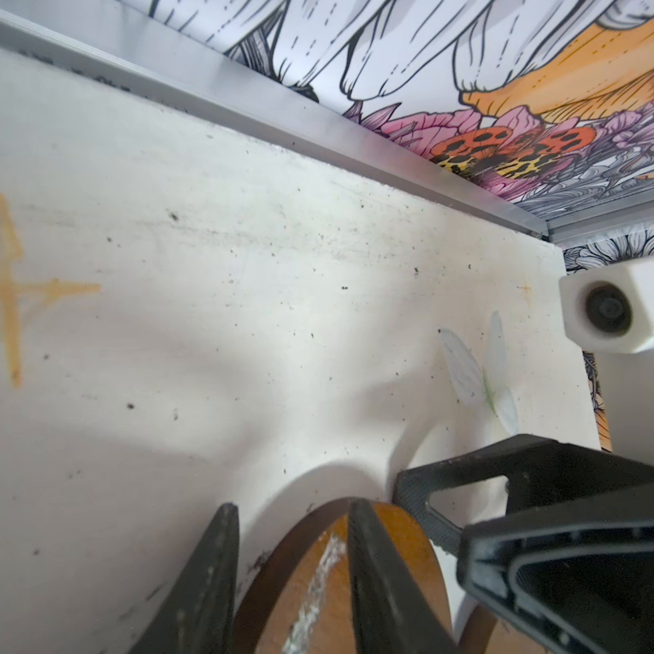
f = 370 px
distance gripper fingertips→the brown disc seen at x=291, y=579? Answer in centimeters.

1.8

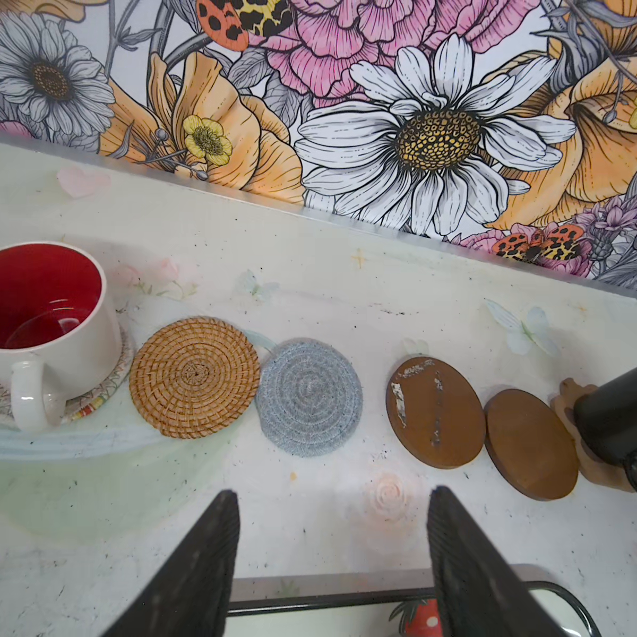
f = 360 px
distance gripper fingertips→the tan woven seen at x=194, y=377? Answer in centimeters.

25.7

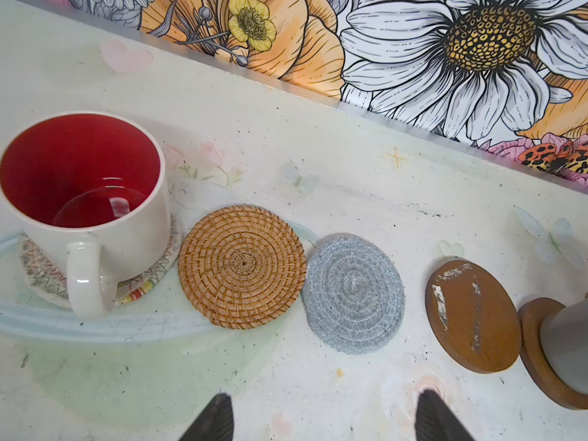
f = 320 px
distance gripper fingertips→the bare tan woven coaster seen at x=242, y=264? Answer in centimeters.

20.3

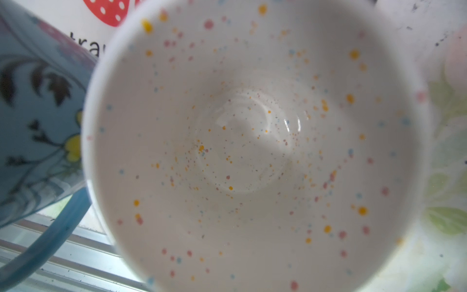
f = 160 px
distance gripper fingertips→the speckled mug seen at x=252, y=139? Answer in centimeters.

7.1

